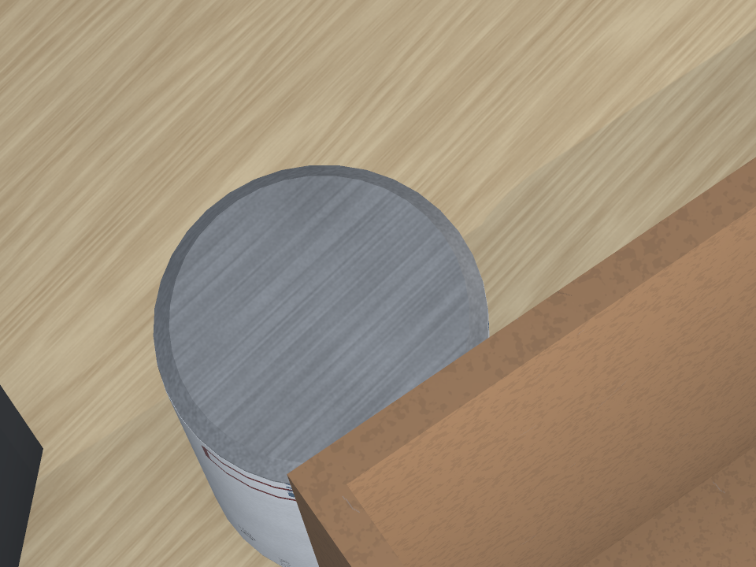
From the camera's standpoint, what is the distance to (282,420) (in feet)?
1.937

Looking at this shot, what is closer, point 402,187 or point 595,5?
point 402,187

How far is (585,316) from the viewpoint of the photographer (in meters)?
0.479

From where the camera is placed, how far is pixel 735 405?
63.0 centimetres

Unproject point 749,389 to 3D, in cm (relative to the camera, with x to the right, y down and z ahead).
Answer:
(8.5, 2.4, 62.4)

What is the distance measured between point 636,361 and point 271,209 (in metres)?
0.111

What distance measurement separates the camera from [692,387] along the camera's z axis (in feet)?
1.914

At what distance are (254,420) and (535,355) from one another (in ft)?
0.416

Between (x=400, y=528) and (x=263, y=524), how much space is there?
123 millimetres

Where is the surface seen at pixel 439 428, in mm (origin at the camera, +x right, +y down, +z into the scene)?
(11, 25, 479)

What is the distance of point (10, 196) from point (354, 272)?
0.159 metres

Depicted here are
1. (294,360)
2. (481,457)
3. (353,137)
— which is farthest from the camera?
(353,137)

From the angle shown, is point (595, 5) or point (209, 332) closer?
point (209, 332)

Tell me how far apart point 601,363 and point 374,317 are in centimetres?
9.4

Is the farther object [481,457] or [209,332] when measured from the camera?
[209,332]

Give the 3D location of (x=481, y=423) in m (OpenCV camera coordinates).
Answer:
(0.019, 0.025, 0.495)

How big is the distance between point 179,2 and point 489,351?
0.288m

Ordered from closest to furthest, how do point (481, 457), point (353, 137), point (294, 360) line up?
point (481, 457)
point (294, 360)
point (353, 137)

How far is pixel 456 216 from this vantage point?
71.9 centimetres

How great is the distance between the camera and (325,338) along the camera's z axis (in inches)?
23.45

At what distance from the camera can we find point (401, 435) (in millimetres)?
474

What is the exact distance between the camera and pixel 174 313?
1.966 ft

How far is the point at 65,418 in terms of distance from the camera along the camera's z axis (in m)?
0.708
